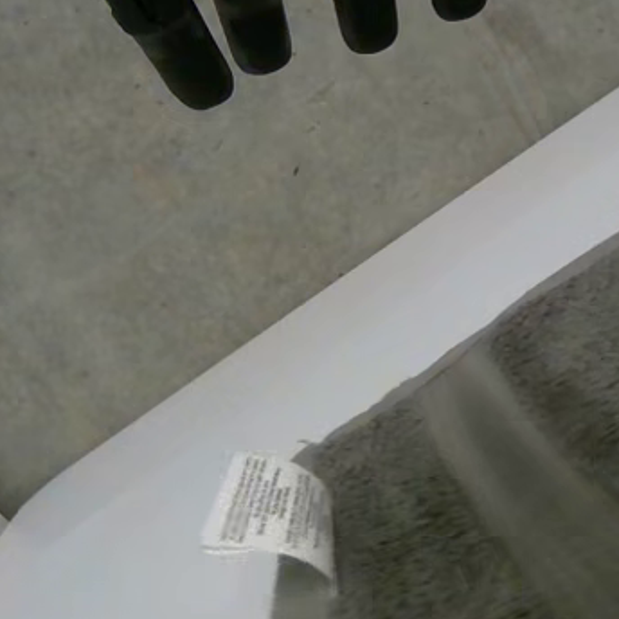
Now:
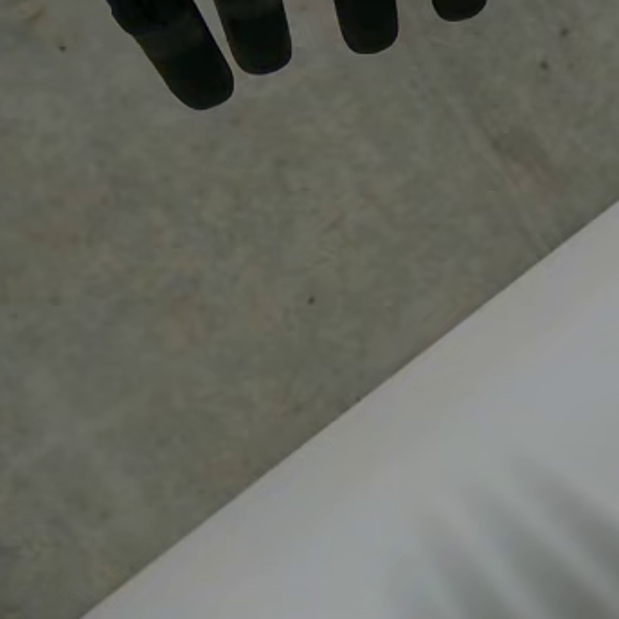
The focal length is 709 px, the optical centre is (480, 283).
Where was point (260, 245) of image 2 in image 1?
[244, 109]
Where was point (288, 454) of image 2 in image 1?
[269, 325]
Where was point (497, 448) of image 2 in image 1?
[480, 301]
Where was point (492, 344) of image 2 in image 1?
[478, 218]
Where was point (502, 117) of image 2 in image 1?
out of view
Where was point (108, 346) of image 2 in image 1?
[87, 204]
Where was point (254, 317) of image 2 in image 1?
[237, 184]
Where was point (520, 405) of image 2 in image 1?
[505, 264]
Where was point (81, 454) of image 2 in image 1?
[60, 312]
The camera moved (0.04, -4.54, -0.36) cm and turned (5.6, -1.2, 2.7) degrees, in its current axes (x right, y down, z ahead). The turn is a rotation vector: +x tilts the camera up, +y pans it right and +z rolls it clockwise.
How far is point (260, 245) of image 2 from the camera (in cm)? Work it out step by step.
Match in image 1: (244, 109)
Lens distortion: small
Corrected for the turn = (244, 109) rotated by (-5.6, 1.2, -2.7) degrees = (258, 192)
Shift in y = 192 - 245 = -53 px
Pixels from centre = 192 - 283 = -91 px
Depth = (focal length × move down - pixels from centre × move ahead) / shift = (709 × (-4.54) - (-91) × (-0.36)) / (-53) = (-3218.86 - 32.76) / (-53) = -3251.62 / (-53) = 61.4 cm
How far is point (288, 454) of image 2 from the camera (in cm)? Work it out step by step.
Match in image 1: (269, 325)
Lens distortion: small
Corrected for the turn = (269, 325) rotated by (-5.6, 1.2, -2.7) degrees = (287, 404)
Shift in y = 404 - 454 = -50 px
Pixels from centre = 404 - 283 = 121 px
Depth = (focal length × move down - pixels from centre × move ahead) / shift = (709 × (-4.54) - 121 × (-0.36)) / (-50) = (-3218.86 - (-43.56)) / (-50) = -3175.3 / (-50) = 63.5 cm
